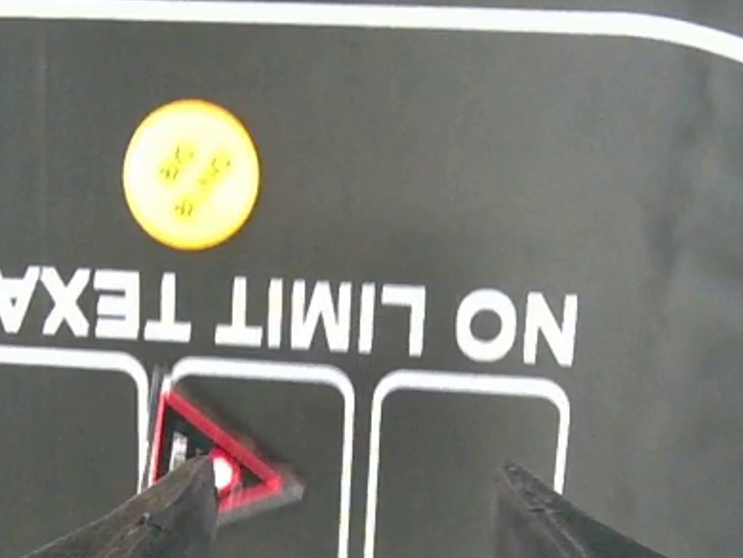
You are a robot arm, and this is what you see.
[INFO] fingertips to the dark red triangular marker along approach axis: 2.8 inches
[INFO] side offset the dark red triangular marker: left 1.4 inches
